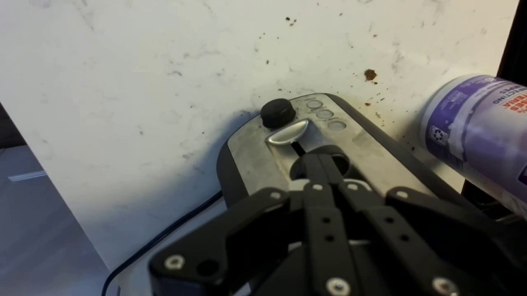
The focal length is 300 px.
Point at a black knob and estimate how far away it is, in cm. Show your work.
Position in the image: (277, 112)
Edge pixels: (262, 120), (292, 105)
Apparent span = √((292 − 262)² + (120 − 105)²) = 34 px
Real span ≈ 2.7 cm
Distance from the camera = focal length × real span ÷ apparent span = 300 × 2.7 ÷ 34 = 23.8 cm
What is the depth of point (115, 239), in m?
0.319
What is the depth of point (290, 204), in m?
0.125
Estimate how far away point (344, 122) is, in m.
0.229
